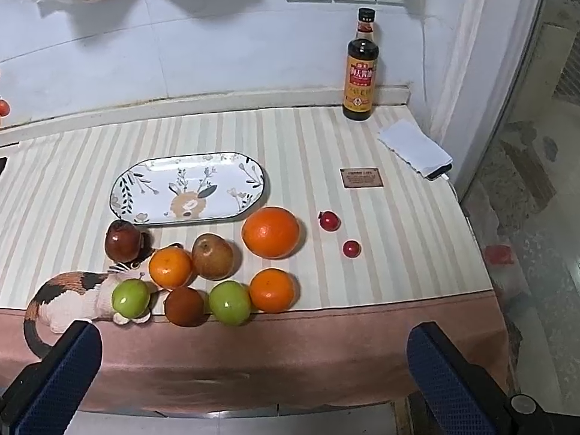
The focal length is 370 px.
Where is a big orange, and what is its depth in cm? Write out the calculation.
Location: (270, 231)
Edge pixels: (241, 232), (299, 232)
Span in pixels = 299 - 241 = 58 px
Physical span: about 8.7 cm
Depth = focal length * physical span / span in pixels = 370 * 8.7 / 58 = 55.5 cm
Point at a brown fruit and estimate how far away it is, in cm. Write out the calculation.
Location: (213, 256)
Edge pixels: (192, 256), (235, 256)
Span in pixels = 235 - 192 = 43 px
Physical span: about 6.2 cm
Depth = focal length * physical span / span in pixels = 370 * 6.2 / 43 = 53.3 cm
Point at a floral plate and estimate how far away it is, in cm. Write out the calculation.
Location: (183, 188)
Edge pixels: (110, 195), (263, 182)
Span in pixels = sqrt((263 - 110)^2 + (195 - 182)^2) = 154 px
Physical span: about 28.1 cm
Depth = focal length * physical span / span in pixels = 370 * 28.1 / 154 = 67.5 cm
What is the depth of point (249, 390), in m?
0.52
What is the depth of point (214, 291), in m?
0.50
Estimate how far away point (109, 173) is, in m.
0.72
